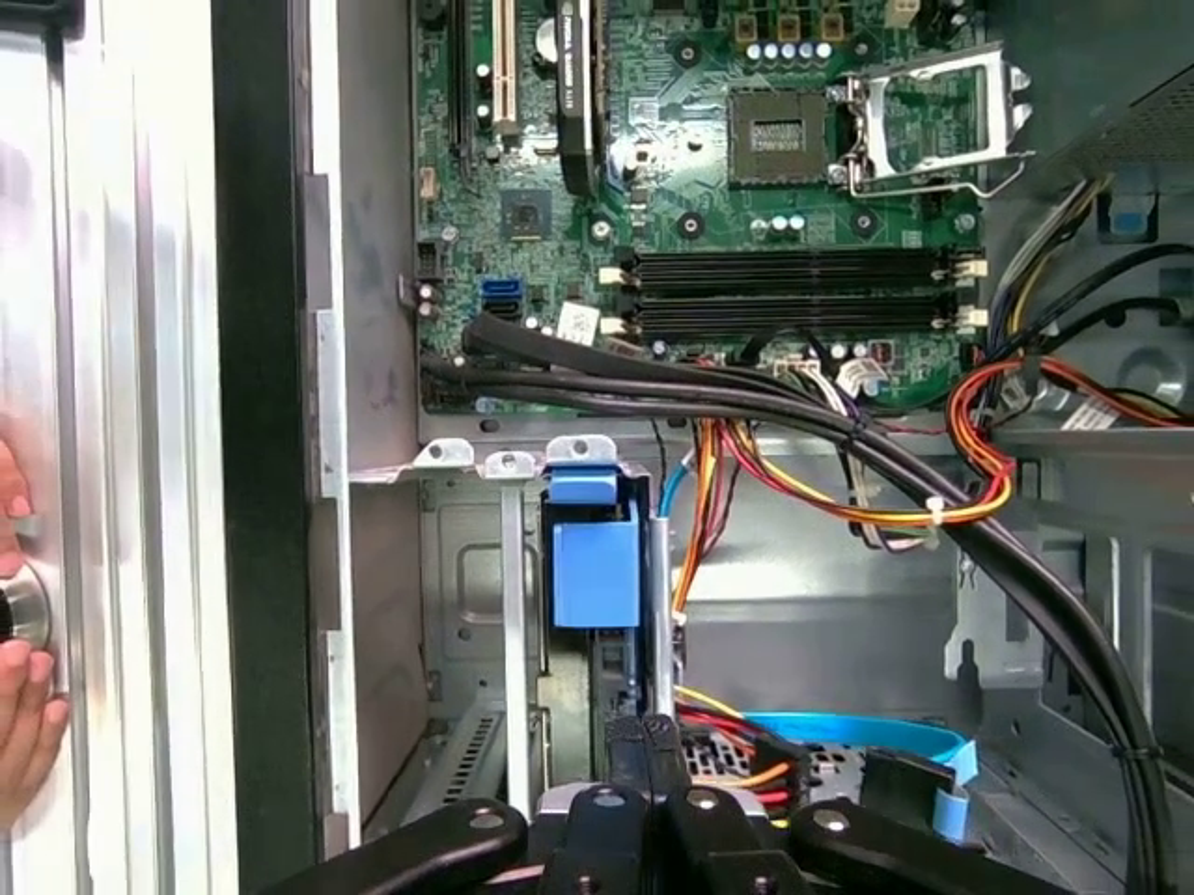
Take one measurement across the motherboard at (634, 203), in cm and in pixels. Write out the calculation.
True size ≈ 24.3 cm
Opposite edges: (418, 203), (978, 203)
Apparent size = 978 − 418 = 560 px
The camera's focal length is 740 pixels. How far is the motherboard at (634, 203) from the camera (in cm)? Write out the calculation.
Distance = focal length × true size / apparent size = 740 × 24.3 / 560 = 32.1 cm
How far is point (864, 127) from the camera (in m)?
0.310
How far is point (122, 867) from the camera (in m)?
0.346
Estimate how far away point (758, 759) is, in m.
0.200
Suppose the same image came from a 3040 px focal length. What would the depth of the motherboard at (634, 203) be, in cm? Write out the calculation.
Distance = focal length × true size / apparent size = 3040 × 24.3 / 560 = 131.9 cm
